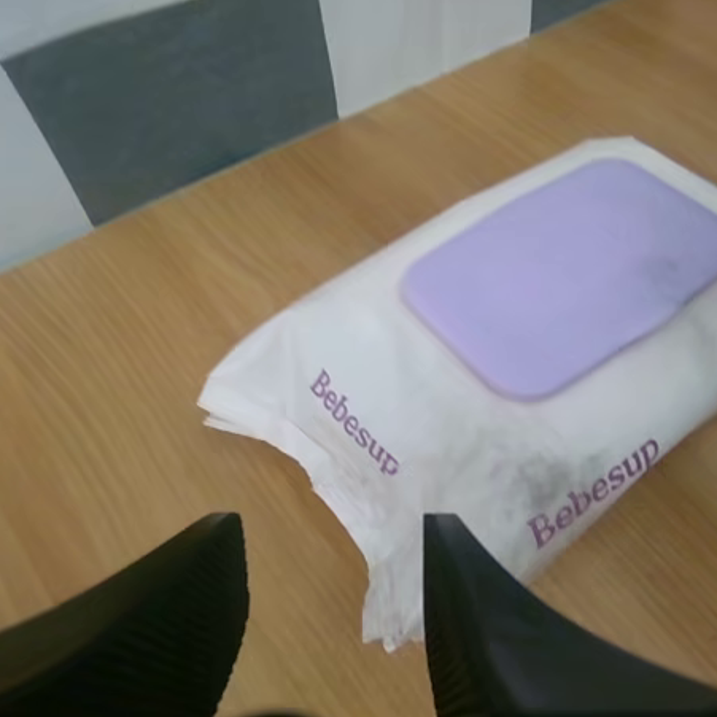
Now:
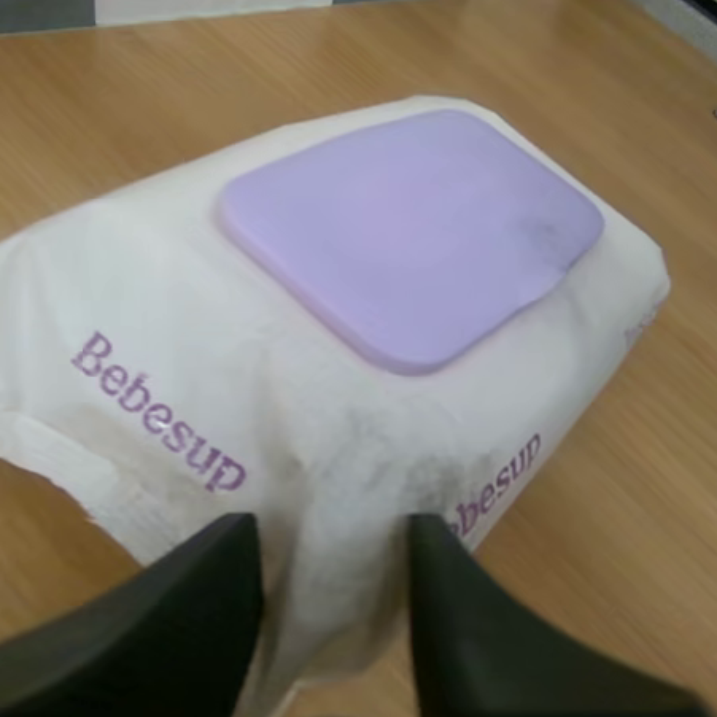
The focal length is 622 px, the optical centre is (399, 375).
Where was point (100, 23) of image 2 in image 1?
[342, 116]
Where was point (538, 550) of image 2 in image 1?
[701, 536]
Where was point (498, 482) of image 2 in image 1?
[610, 478]
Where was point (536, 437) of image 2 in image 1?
[652, 442]
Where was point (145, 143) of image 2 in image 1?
[376, 211]
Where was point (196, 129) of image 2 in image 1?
[413, 190]
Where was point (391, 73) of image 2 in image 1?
[586, 92]
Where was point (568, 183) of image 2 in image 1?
[712, 210]
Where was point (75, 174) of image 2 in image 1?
[329, 245]
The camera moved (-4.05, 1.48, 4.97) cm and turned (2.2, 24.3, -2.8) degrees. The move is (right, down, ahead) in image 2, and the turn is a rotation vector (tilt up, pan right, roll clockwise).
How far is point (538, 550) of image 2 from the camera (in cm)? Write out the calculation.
Same point in image 1: (701, 536)
Lens distortion: small
With the camera's turn undone = (701, 536) rotated by (-2.2, -24.3, 2.8) degrees = (410, 552)
Parallax in x = 410 - 538 = -128 px
Pixels from centre = 410 - 399 = 11 px
Depth = (focal length * move right - pixels from centre * move ahead) / parallax = (622 * (-4.05) - 11 * 4.97) / (-128) = (-2519.1 - 54.67) / (-128) = -2573.77 / (-128) = 20.1 cm
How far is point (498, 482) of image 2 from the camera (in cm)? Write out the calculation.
Same point in image 1: (610, 478)
Lens distortion: small
With the camera's turn undone = (610, 478) rotated by (-2.2, -24.3, 2.8) degrees = (333, 501)
Parallax in x = 333 - 498 = -165 px
Pixels from centre = 333 - 399 = -66 px
Depth = (focal length * move right - pixels from centre * move ahead) / parallax = (622 * (-4.05) - (-66) * 4.97) / (-165) = (-2519.1 - (-328.02)) / (-165) = -2191.08 / (-165) = 13.3 cm
